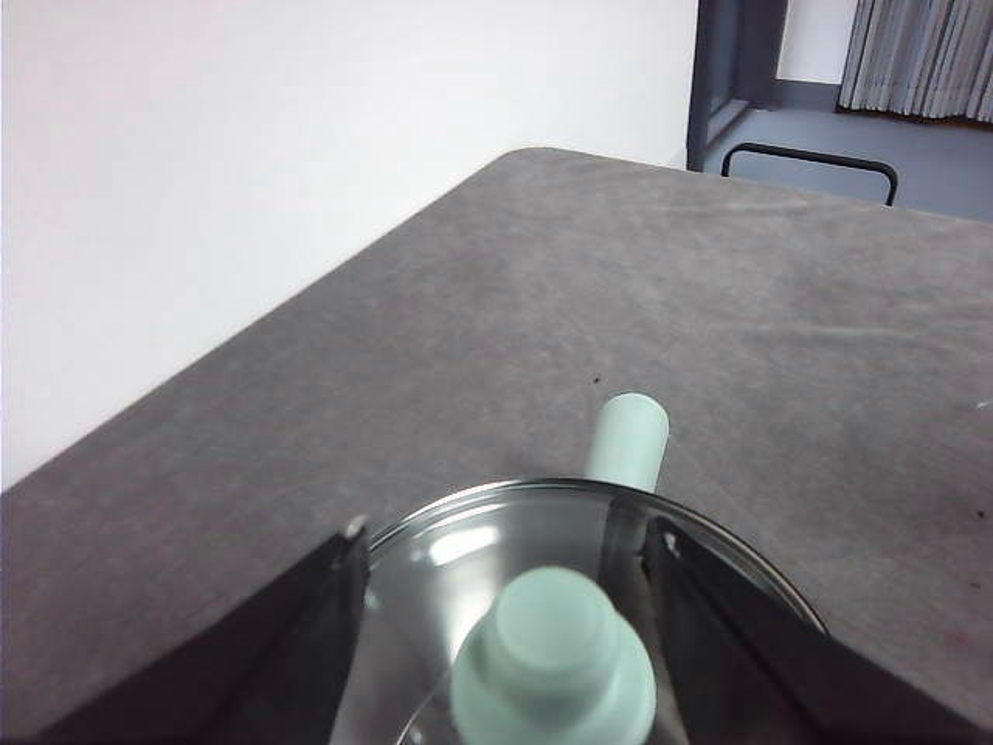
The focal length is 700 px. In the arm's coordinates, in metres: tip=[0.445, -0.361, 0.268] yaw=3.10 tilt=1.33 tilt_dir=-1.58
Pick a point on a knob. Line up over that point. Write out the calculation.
Knob: at (554, 654)
Where the gripper would land: (546, 726)
Error right in the image ≈ 0.004 m
Error up in the image ≈ 0.010 m
Image right, in the arm's axes = (cos(yaw), sin(yaw)) = (cos(3.10), sin(3.10)) = (-0.999, 0.042)
Image up, in the arm's axes = (-sin(yaw), cos(yaw)) = (-0.042, -0.999)
Move = error right × image right + error up × image up = 0.004 × (-0.999, 0.042) + 0.010 × (-0.042, -0.999) = (-0.004, -0.010) m
Target = tip + move = (0.445, -0.361) + (-0.004, -0.010) = (0.441, -0.371) m
Distance to move = √((-0.004)² + (-0.010)²) = 0.011 m
Already lined up (within 0.02 m)? 0.011 < 0.02, so yes
